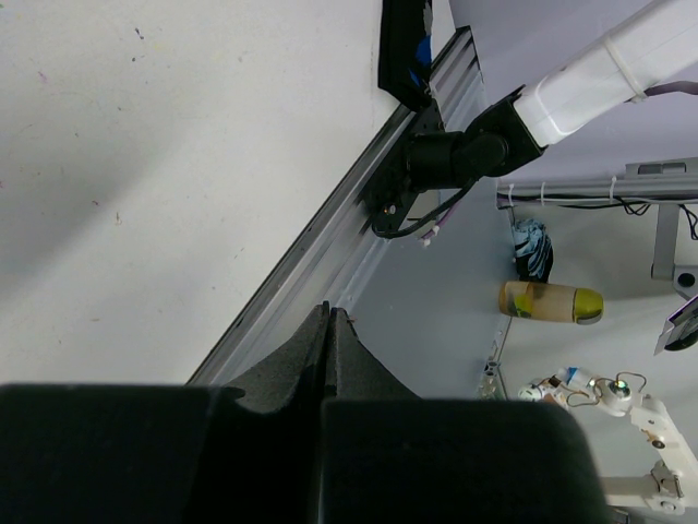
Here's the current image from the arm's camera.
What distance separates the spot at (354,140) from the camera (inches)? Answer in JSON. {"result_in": 16.7}
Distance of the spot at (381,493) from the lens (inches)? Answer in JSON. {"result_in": 1.1}
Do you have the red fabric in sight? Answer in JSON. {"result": false}
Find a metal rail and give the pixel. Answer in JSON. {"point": [326, 229]}
